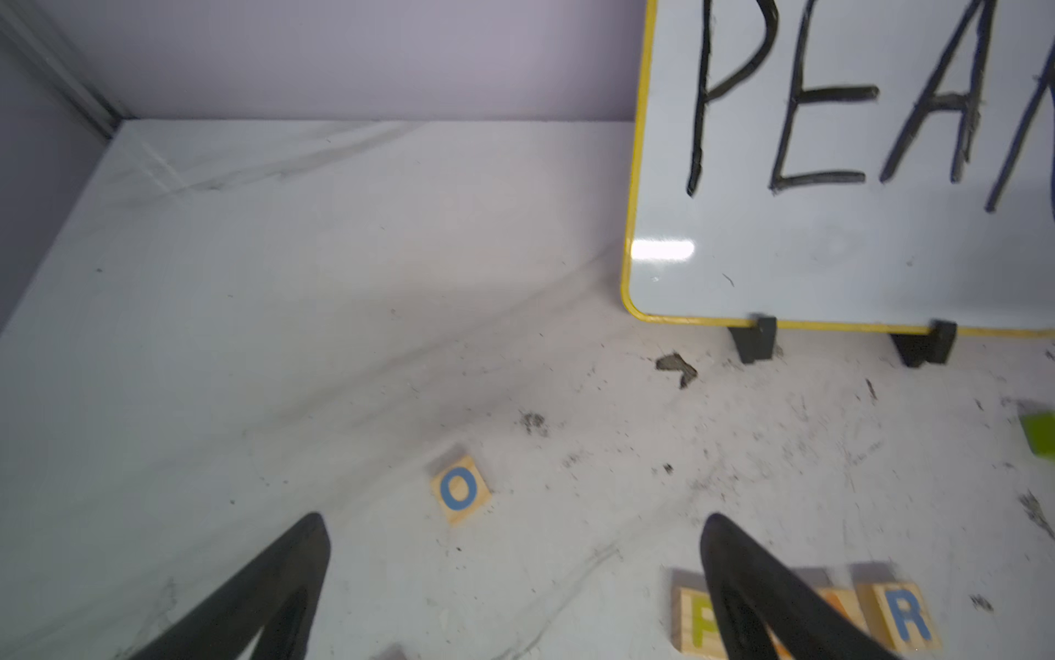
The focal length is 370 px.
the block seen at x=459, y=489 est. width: 0.03 m
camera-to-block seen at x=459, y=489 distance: 0.24 m
